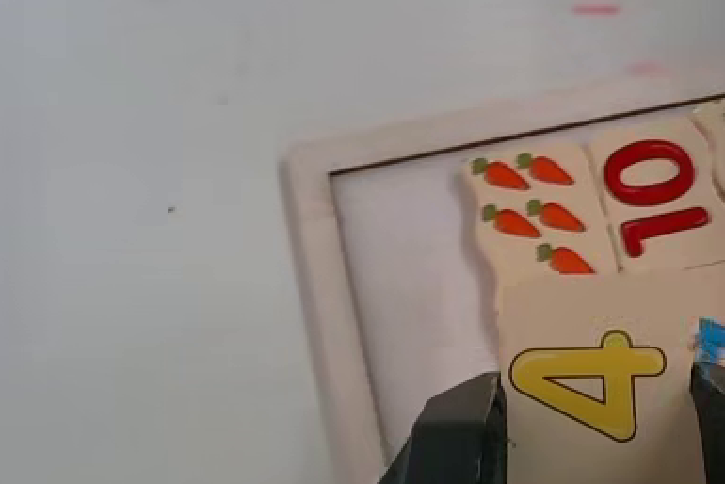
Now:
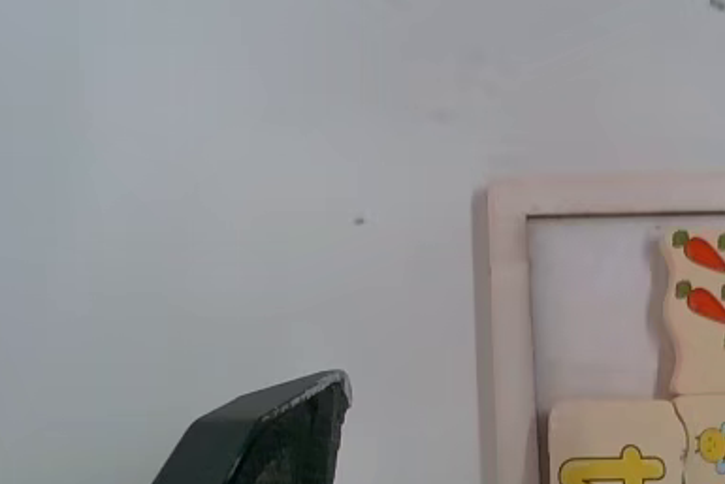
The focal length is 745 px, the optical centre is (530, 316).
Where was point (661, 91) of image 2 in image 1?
[446, 33]
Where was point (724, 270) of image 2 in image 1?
[526, 188]
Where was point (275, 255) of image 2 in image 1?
[88, 256]
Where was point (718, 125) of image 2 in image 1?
[506, 54]
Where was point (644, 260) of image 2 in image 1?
[452, 193]
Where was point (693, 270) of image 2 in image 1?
[497, 193]
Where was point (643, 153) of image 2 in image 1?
[436, 94]
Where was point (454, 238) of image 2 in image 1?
[262, 207]
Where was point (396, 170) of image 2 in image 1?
[196, 154]
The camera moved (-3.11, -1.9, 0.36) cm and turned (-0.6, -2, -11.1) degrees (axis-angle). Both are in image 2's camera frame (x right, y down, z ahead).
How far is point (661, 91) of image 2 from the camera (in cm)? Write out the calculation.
Same point in image 1: (446, 33)
Lens distortion: small
With the camera's turn undone = (446, 33) rotated by (0.6, 2, 11.1) degrees = (529, 16)
Shift in x = 529 − 661 = -132 px
Pixels from centre = 529 − 530 = -1 px
Depth = (focal length × move right − pixels from centre × move ahead) / shift = (745 × (-3.11) − (-1) × 0.36) / (-132) = (-2316.95 − (-0.36)) / (-132) = -2316.59 / (-132) = 17.5 cm
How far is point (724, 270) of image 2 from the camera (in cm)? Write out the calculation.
Same point in image 1: (526, 188)
Lens distortion: small
With the camera's turn undone = (526, 188) rotated by (0.6, 2, 11.1) degrees = (577, 184)
Shift in x = 577 − 724 = -147 px
Pixels from centre = 577 − 530 = 47 px
Depth = (focal length × move right − pixels from centre × move ahead) / shift = (745 × (-3.11) − 47 × 0.36) / (-147) = (-2316.95 − 16.92) / (-147) = -2333.87 / (-147) = 15.9 cm
